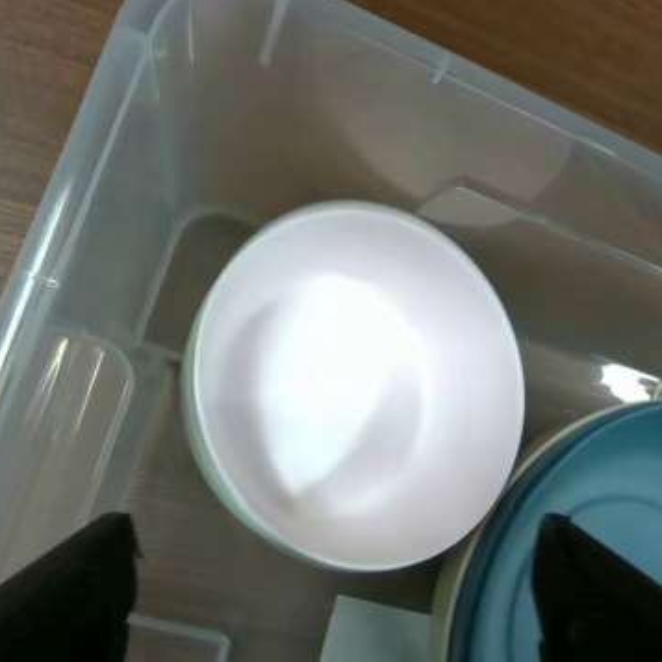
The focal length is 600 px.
Input: My fingers vs the container at [269, 106]: how far apart, left to right, in m? A rough figure will do.
Output: 0.02 to the left
Input: Project the fingertip-to-container at [269, 106] vector onto the approach axis: how long is it, in m? A rough figure will do. Digits only.
Output: 0.12
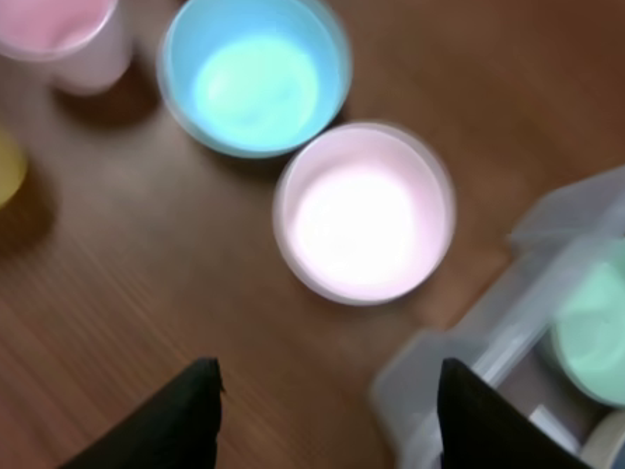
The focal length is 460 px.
Input: My fingers vs the light blue bowl at [255, 53]: how far apart, left to right, in m? A rough figure will do.
Output: 0.06 to the left
Input: Project the fingertip-to-pink bowl at [365, 214] vector onto the approach axis: how long is it, in m? A rough figure will do. Digits only.
Output: 0.25
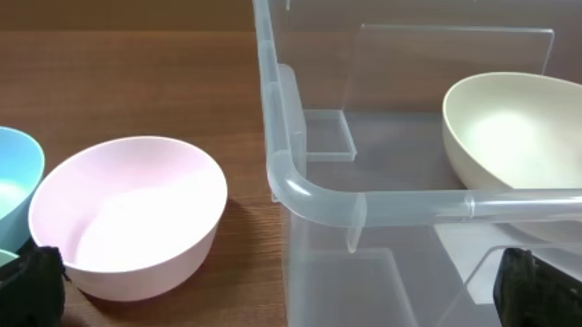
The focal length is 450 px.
Input: My fingers vs the pink bowl at [129, 201]: how far apart, left to right, in m? A rough figure will do.
Output: 0.11 to the left
Input: Project the fingertip-to-container at [397, 239] vector onto the approach axis: how long is it, in m? A rough figure will do. Digits only.
Output: 0.07
